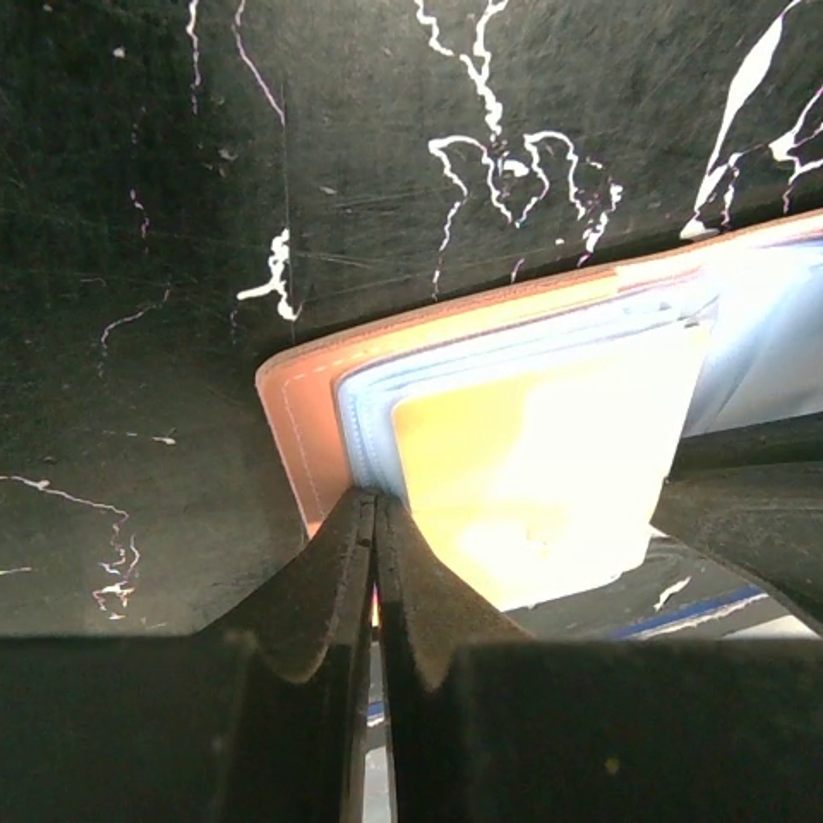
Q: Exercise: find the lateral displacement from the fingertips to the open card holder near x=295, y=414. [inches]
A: left by 0.5 inches
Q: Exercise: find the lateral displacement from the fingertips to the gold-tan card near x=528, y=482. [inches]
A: right by 1.2 inches
